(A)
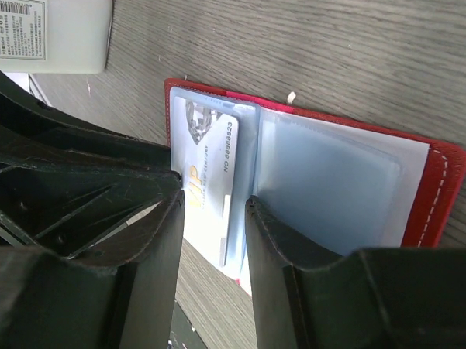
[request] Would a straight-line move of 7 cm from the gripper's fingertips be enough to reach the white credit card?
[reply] yes
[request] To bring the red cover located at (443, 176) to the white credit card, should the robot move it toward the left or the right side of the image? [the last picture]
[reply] left
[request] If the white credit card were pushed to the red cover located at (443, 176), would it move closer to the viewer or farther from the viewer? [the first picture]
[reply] closer
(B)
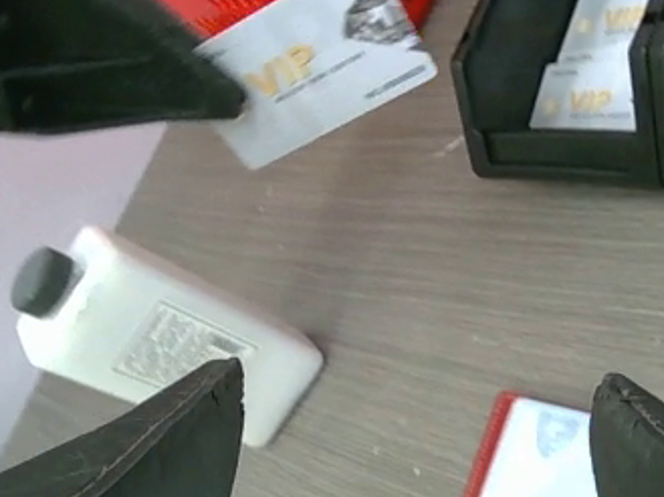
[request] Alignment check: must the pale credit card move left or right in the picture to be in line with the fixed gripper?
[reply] right
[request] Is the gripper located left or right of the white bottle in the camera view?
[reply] right
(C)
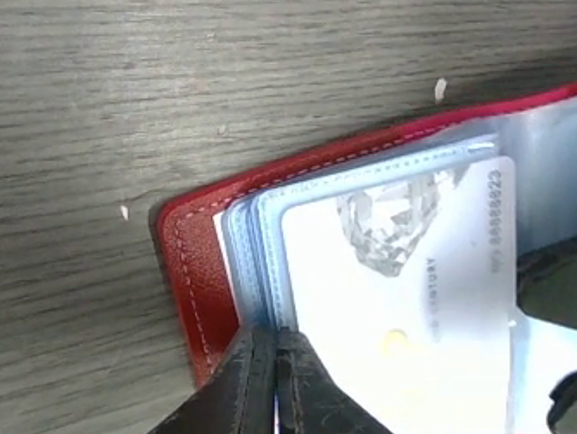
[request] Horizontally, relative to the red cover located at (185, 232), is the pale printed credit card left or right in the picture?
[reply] right
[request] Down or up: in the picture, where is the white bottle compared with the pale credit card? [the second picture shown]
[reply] down
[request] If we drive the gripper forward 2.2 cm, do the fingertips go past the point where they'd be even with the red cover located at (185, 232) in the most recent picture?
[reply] yes
